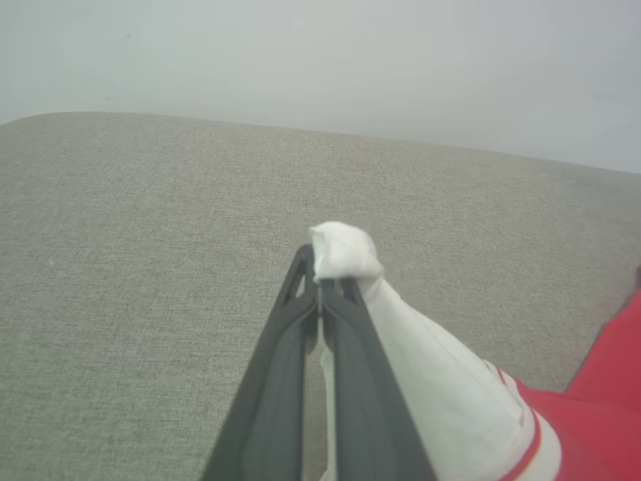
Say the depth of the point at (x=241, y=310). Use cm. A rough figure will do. 21 centimetres
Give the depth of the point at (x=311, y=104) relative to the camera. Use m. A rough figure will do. 0.58 metres
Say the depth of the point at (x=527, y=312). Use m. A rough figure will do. 0.23 metres
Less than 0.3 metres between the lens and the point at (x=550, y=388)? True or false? true
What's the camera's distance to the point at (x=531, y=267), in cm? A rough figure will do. 27 centimetres
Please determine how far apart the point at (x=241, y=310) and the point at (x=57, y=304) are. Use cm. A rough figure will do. 11 centimetres
